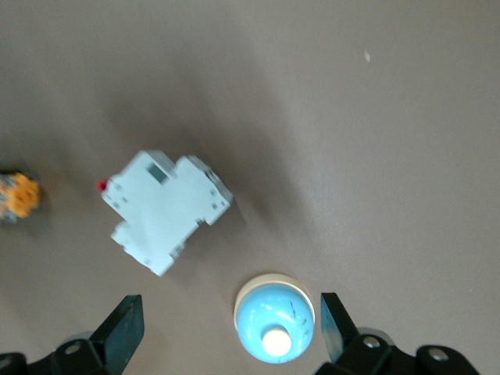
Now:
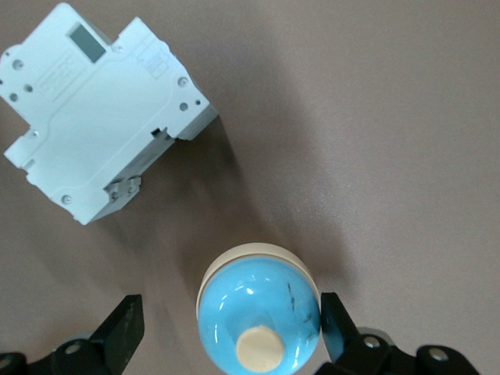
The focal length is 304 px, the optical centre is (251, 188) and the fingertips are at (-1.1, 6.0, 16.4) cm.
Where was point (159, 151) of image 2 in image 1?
[199, 229]
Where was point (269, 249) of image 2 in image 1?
[277, 279]
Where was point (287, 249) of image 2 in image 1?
[291, 277]
